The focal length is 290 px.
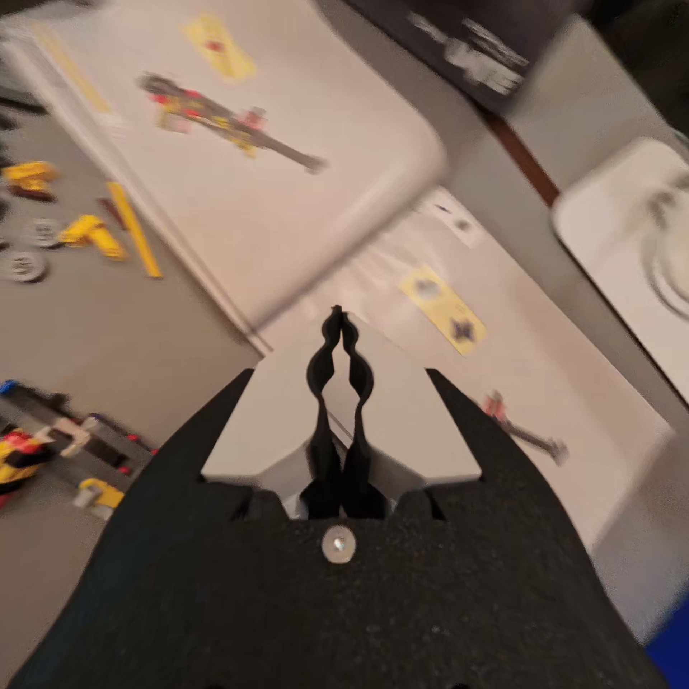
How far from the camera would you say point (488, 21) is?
0.21 metres

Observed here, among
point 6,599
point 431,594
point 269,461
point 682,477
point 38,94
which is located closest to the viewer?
point 431,594

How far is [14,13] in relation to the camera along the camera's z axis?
0.20 meters

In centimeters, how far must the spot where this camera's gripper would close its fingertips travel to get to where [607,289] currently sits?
23.6

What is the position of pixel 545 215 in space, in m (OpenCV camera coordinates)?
(0.171, -0.110, 0.246)

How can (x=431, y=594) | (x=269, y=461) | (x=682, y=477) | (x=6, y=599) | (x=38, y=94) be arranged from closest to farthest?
1. (x=431, y=594)
2. (x=269, y=461)
3. (x=6, y=599)
4. (x=38, y=94)
5. (x=682, y=477)

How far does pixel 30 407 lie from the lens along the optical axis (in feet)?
0.53

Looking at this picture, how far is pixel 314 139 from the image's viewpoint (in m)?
0.21

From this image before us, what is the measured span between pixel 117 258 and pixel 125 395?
88 mm

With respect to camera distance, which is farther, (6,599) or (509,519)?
(6,599)

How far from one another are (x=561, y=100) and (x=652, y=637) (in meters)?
0.43

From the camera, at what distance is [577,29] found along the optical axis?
11.24 inches

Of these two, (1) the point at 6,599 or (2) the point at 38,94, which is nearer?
(1) the point at 6,599

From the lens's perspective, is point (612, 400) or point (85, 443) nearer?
point (85, 443)

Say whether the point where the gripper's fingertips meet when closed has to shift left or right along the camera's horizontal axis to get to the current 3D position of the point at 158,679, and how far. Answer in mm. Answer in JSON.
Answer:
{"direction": "left", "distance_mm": 23}

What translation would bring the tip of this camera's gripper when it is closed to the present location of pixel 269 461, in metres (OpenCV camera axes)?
(-0.017, 0.042, -0.085)

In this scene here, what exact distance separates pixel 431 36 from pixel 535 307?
232 mm

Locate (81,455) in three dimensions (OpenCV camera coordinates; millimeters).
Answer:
(-147, 62, 162)

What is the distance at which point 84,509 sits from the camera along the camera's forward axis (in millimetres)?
165

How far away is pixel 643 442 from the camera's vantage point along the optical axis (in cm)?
22.1

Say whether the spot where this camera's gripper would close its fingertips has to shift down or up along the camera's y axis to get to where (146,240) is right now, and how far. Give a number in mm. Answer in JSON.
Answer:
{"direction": "up", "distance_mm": 54}

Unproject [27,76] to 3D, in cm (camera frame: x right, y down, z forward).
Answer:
(-21.6, -18.3, 19.7)

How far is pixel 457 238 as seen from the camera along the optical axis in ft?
0.74

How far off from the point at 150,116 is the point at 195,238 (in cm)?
10.2

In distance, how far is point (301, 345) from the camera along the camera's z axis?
107 mm

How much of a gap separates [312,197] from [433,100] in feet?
0.49

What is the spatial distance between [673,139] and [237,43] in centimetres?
40.9
